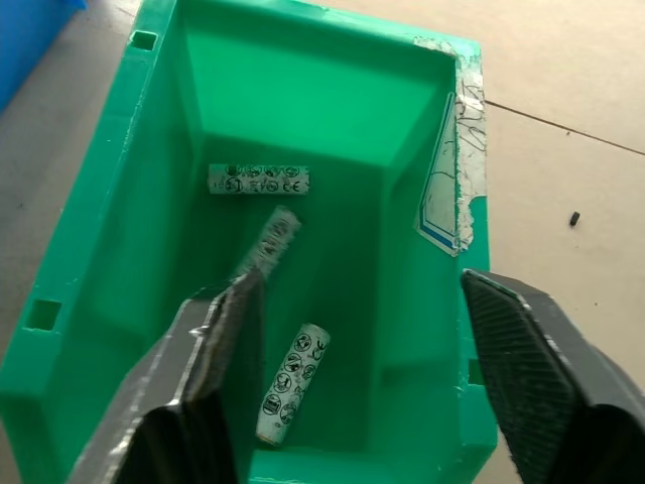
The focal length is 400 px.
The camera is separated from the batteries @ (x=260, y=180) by 7.9 in.
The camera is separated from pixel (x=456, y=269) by 4.9 in.
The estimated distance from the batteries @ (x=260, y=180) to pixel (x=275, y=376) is 3.7 in.
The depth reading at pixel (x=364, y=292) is 7.7 in.
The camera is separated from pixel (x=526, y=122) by 10.0 in.
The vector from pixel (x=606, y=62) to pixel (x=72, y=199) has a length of 14.2 in.
